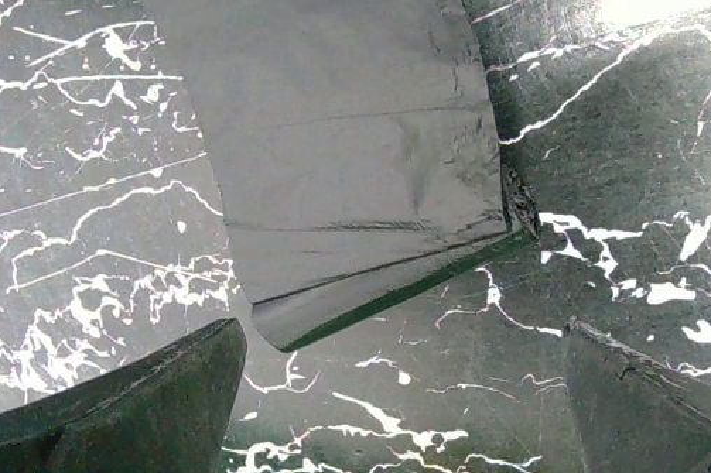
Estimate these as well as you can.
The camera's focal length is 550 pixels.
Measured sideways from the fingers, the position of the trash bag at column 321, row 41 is 0.030 metres left.
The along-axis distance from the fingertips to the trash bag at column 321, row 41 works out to 0.110 metres.
